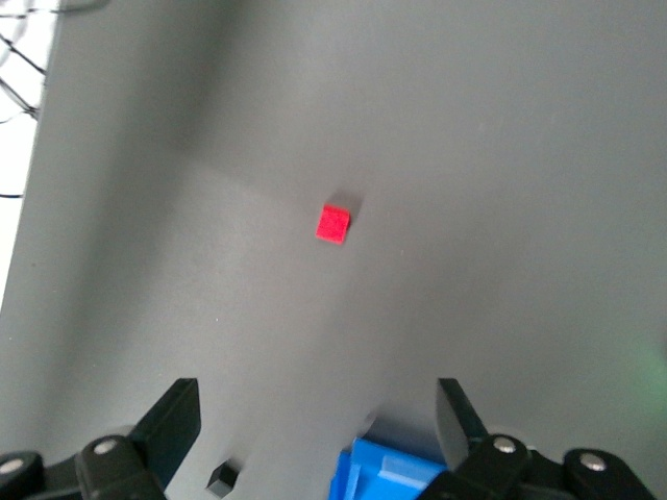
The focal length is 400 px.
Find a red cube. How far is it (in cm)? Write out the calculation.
Location: (335, 219)
Endpoints: (328, 240), (338, 207)
Size in the image = √((338 − 328)² + (240 − 207)²) = 34 px
Physical size ≈ 4.3 cm
Depth = focal length × physical size ÷ size in the image = 400 × 4.3 ÷ 34 = 50.6 cm
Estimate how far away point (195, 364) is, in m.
0.639
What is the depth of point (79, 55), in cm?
48.2
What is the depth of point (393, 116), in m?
0.494
